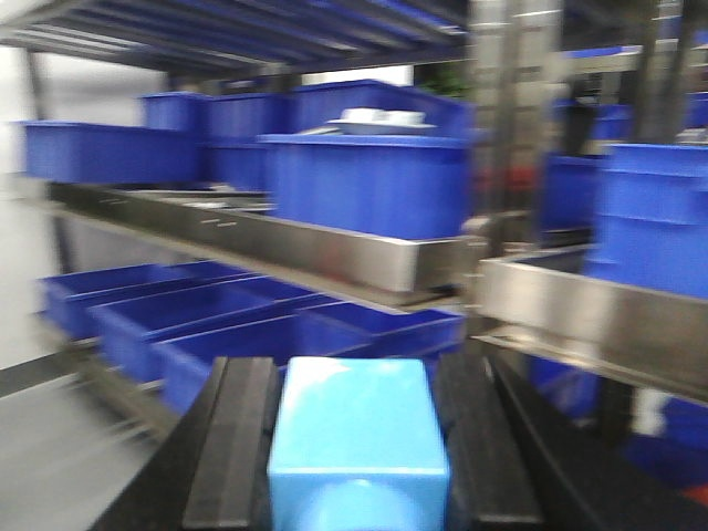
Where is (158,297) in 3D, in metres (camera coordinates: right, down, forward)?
(-0.658, 0.168, 1.864)

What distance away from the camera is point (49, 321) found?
2.138 meters

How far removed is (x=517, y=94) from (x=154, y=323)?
1.387 m

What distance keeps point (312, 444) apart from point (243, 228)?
982mm

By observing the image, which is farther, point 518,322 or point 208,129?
point 208,129

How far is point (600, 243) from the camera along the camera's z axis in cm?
63.6

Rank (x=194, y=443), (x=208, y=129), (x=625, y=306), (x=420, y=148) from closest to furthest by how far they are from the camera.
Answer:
(x=194, y=443)
(x=625, y=306)
(x=420, y=148)
(x=208, y=129)

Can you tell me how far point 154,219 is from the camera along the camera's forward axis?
1305 mm

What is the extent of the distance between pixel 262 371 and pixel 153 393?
1.371m

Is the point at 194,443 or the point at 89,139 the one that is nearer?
the point at 194,443

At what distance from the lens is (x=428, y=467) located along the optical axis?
87 mm

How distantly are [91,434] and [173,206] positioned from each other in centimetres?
103.9

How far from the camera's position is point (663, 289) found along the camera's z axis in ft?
1.972

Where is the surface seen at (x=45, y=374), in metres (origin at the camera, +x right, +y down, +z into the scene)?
(-1.258, 0.521, 2.266)

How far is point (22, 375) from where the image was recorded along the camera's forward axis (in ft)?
7.304

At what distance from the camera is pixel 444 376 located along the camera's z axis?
111 millimetres

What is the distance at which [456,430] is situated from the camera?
0.310 feet
